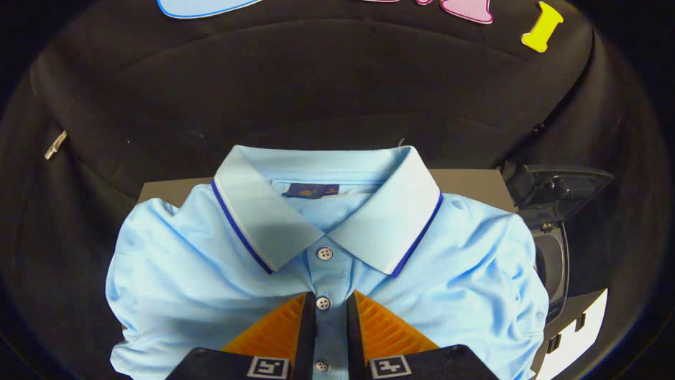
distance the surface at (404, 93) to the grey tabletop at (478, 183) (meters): 0.555
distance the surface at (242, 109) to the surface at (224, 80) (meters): 0.121
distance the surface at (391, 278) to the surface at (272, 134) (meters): 0.691
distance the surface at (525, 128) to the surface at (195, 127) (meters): 1.300
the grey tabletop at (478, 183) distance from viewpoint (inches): 7.3
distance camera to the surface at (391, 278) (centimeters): 13.2
